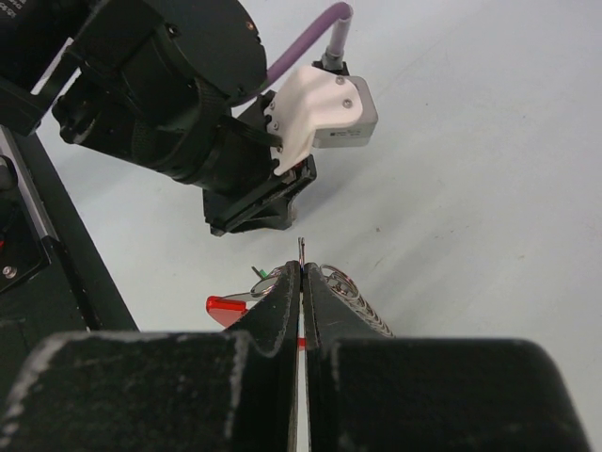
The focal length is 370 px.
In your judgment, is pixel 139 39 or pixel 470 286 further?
pixel 470 286

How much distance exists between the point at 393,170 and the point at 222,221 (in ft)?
0.683

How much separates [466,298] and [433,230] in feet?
0.242

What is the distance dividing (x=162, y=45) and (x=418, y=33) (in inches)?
17.78

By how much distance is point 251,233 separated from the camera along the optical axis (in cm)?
39.9

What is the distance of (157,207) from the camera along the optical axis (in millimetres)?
437

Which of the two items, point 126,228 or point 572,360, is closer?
point 572,360

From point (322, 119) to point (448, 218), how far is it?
21.0cm

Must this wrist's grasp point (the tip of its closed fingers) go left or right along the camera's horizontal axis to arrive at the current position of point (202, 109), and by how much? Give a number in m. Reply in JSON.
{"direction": "left", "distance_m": 0.049}

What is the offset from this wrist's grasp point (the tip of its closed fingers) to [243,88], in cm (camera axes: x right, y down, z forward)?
(-2.9, -8.5, 2.9)

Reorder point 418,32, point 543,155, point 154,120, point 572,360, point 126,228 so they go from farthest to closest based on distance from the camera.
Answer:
1. point 418,32
2. point 126,228
3. point 543,155
4. point 572,360
5. point 154,120

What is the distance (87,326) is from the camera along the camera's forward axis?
0.373m

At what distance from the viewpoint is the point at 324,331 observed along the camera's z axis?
0.260ft

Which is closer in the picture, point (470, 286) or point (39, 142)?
point (470, 286)

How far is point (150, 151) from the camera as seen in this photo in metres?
0.218

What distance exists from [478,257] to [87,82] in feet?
1.095

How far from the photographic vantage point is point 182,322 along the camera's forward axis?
0.363 m

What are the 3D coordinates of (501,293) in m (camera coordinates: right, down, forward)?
(0.175, 0.058, 0.325)

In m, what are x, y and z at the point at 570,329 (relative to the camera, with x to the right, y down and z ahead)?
(0.220, 0.084, 0.302)

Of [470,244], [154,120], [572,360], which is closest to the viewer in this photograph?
[154,120]

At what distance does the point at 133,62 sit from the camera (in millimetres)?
172

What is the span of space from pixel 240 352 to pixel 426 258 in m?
0.339

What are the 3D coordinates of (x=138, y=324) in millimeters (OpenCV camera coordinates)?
(-168, 97, 370)

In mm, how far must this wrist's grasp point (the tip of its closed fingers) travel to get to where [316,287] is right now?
39

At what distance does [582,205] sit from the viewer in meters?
0.350

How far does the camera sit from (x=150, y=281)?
0.391 metres

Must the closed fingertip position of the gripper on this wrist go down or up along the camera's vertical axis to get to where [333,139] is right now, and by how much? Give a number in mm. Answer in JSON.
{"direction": "up", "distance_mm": 72}
